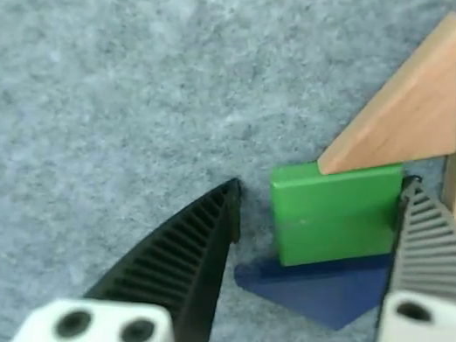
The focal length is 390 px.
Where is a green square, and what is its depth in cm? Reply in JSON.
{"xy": [335, 212], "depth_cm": 10.6}
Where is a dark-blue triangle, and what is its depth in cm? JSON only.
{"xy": [334, 289], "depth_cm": 12.5}
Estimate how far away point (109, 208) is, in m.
0.116
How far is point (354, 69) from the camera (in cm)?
9.3
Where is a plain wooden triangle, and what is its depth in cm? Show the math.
Position in the image: (408, 120)
Edges: (383, 86), (454, 151)
Size in pixels = sqrt((454 - 383)^2 + (151 - 86)^2) = 96 px
Real size ≈ 2.4 cm
Distance = focal length * real size / size in pixels = 390 * 2.4 / 96 = 9.8 cm
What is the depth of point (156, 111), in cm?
9.8
